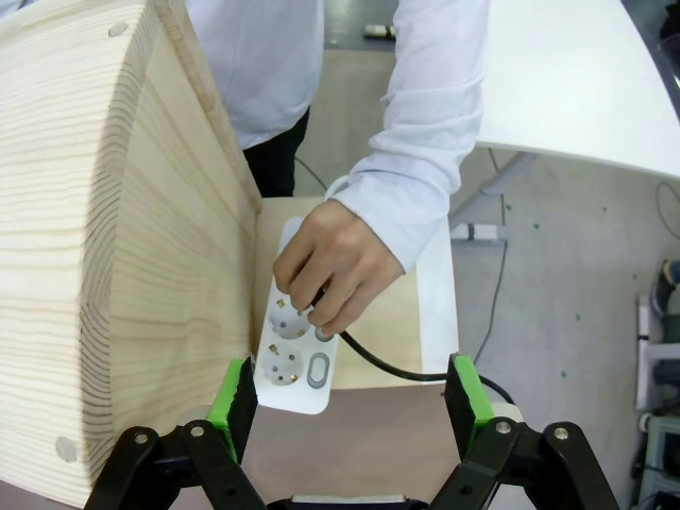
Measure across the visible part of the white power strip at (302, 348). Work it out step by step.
Real size ≈ 6.8 cm
Edge pixels: (259, 341), (334, 354)
Size in the image = √((334 - 259)² + (354 - 341)²) = 76 px
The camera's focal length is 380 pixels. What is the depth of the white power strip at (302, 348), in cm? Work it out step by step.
Depth = focal length × real size / size in the image = 380 × 6.8 / 76 = 34.0 cm
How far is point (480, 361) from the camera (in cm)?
130.4
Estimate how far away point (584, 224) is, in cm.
142.3
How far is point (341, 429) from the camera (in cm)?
40.3
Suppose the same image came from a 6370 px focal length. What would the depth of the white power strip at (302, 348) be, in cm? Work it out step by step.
Depth = focal length × real size / size in the image = 6370 × 6.8 / 76 = 569.9 cm
